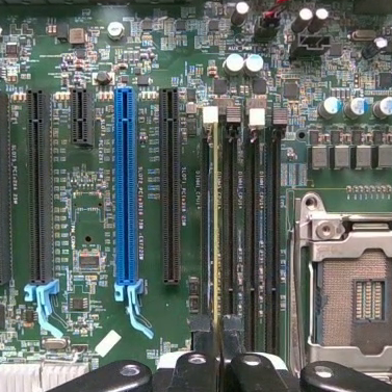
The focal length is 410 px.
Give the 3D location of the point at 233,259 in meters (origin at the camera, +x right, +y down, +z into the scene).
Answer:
(0.018, 0.031, 0.199)

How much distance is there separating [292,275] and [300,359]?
4.1 centimetres

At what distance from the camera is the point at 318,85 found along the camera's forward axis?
200 millimetres

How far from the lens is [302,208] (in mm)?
200

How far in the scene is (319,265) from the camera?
198mm

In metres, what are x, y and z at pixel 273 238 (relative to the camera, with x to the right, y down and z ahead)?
(0.038, 0.021, 0.200)

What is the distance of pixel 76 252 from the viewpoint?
19.9 cm

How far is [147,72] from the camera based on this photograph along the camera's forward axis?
19.8 cm

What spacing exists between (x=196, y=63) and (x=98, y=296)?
12.3 cm

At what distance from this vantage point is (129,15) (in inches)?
7.78

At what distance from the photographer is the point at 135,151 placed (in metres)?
0.196

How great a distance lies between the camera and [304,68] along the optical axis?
0.656ft

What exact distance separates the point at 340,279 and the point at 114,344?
0.379ft

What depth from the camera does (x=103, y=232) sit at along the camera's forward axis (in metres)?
0.200

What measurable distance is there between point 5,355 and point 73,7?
0.174 meters

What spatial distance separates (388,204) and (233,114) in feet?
0.296

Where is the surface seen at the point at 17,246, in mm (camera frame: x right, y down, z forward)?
(-88, 24, 198)

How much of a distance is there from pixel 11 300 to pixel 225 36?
0.166 metres
